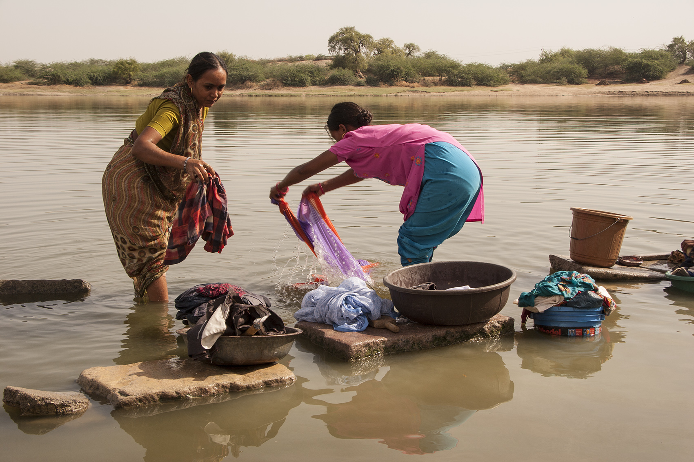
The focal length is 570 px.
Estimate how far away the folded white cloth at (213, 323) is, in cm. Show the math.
Endpoints: (229, 306), (202, 347)
Real size ≈ 27.0 cm
Size in pixels = √((229 − 202)² + (347 − 306)²) = 49 px
Distance = focal length × real size / size in pixels = 570 × 27.0 / 49 = 314.1 cm
